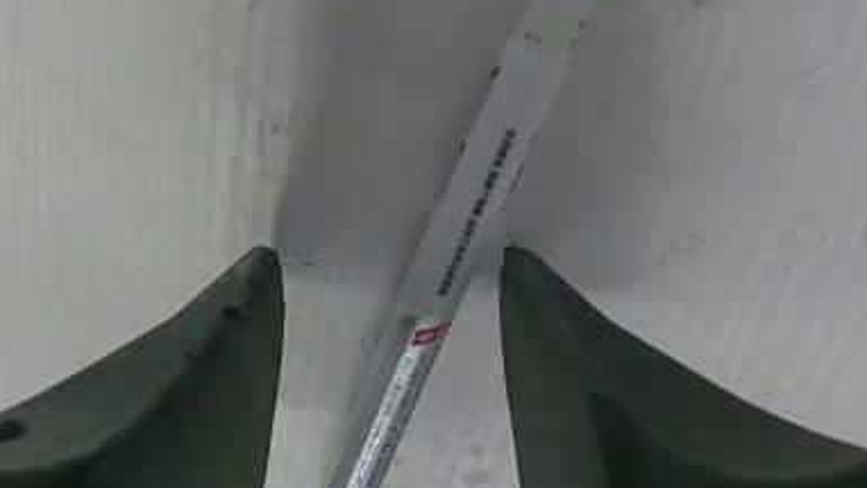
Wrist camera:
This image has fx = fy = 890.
Query: aim check on the thin pen at (500,169), tolerance 0.04 meters
Reply YES or NO.
Result: YES
Query: how far ahead of the gripper tips is the thin pen at (500,169) along its axis
(in meters) Use a full sentence.
Result: In the gripper's forward direction, the gap from the tips to the thin pen at (500,169) measures 0.009 meters.
